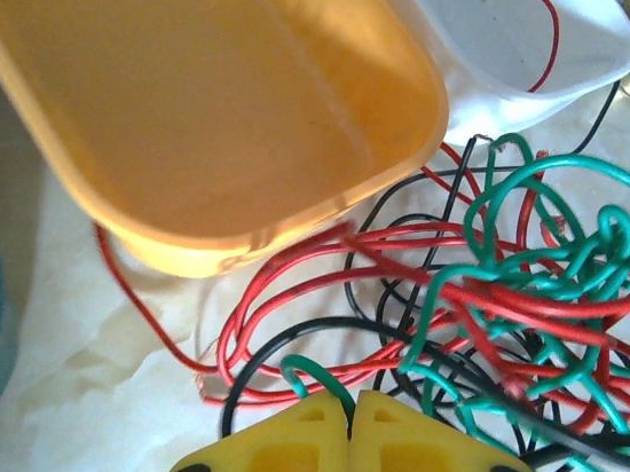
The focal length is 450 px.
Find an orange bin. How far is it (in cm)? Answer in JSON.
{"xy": [217, 112], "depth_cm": 23.3}
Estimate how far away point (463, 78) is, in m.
0.22
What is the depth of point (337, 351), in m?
0.21
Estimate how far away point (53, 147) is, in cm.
13.6
